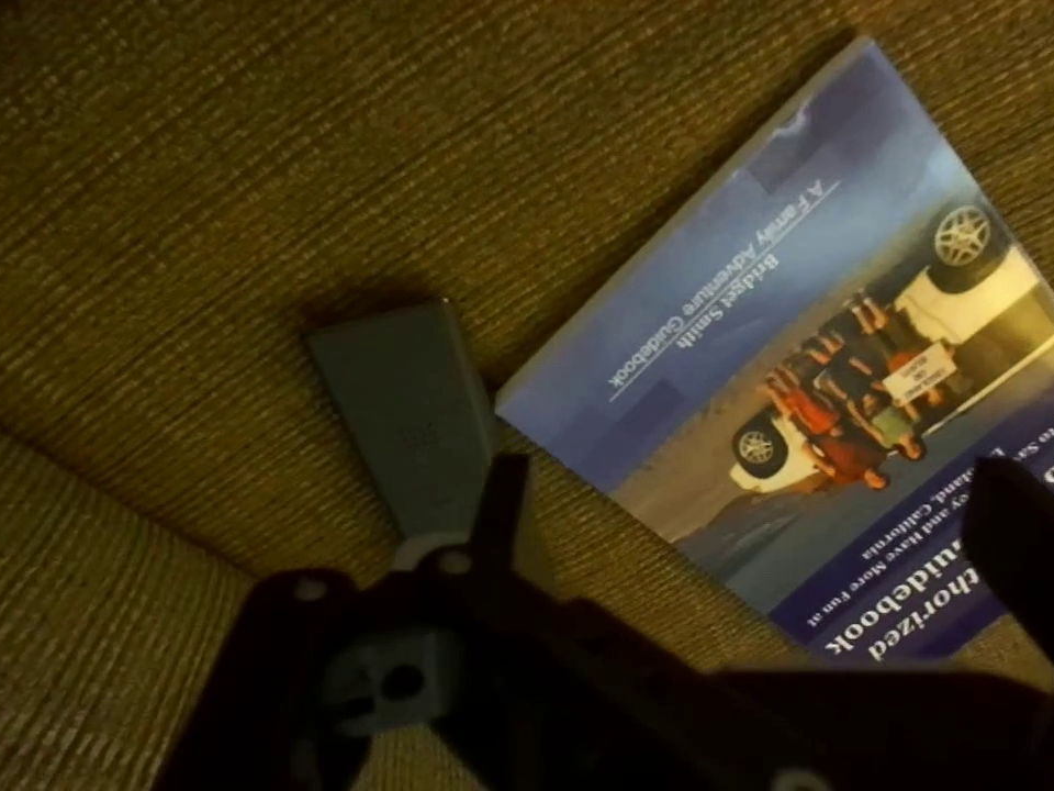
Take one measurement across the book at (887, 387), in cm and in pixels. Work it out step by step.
Physical size ≈ 15.3 cm
Endpoints: (705, 570), (1025, 250)
Size in the image = √((1025 − 705)² + (570 − 250)²) = 453 px
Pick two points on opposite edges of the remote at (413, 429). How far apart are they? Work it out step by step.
Physical size ≈ 4.3 cm
Endpoints: (358, 451), (490, 400)
Size in the image = √((490 − 358)² + (451 − 400)²) = 142 px
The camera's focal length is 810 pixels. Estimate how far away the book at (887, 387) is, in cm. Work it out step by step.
Distance = focal length × physical size / size in the image = 810 × 15.3 / 453 = 27.4 cm
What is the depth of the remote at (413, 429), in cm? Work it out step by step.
Distance = focal length × physical size / size in the image = 810 × 4.3 / 142 = 24.5 cm
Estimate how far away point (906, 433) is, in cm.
28.6
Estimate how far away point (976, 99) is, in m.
0.240
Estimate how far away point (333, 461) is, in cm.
26.5
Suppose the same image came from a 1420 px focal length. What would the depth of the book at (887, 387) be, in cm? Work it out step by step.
Distance = focal length × physical size / size in the image = 1420 × 15.3 / 453 = 48.0 cm
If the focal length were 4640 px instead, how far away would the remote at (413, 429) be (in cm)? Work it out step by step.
Distance = focal length × physical size / size in the image = 4640 × 4.3 / 142 = 140.5 cm
